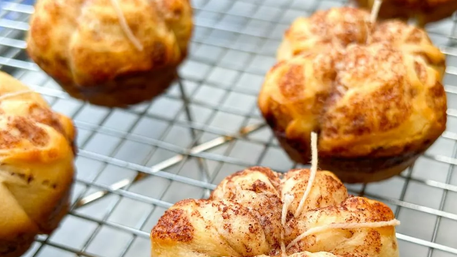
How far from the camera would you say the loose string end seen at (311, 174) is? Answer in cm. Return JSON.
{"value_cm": 29.6}
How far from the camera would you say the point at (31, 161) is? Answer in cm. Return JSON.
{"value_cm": 30.4}
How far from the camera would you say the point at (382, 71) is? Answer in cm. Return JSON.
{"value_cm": 31.8}
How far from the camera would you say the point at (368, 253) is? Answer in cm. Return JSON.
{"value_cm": 28.7}
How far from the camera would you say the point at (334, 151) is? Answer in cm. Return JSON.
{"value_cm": 31.9}
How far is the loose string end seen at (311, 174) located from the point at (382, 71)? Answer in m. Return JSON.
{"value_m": 0.049}
